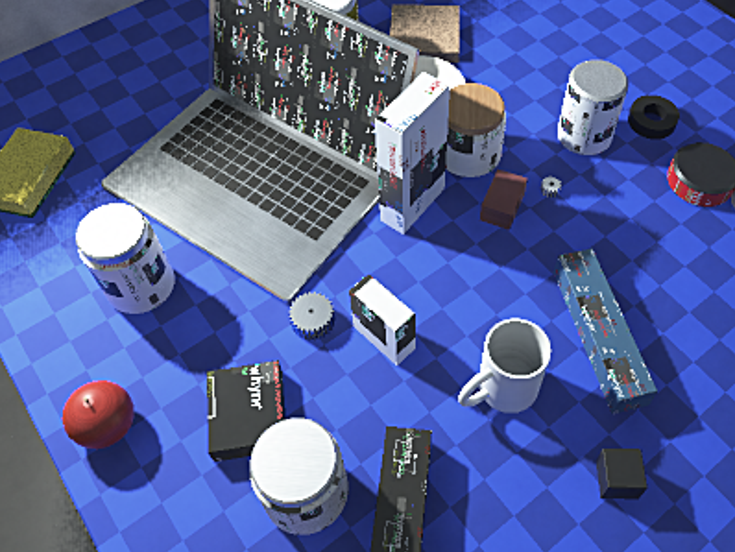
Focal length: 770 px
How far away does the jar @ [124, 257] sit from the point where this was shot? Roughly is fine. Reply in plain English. 83 centimetres from the camera.
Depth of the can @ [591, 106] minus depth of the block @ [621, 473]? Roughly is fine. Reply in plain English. I'd say 17 centimetres.
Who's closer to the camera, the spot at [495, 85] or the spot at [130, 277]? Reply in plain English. The spot at [130, 277], by the look of it.
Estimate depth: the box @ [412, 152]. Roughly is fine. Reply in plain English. Looks like 85 centimetres.
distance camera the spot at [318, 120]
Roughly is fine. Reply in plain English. 100 centimetres, roughly.
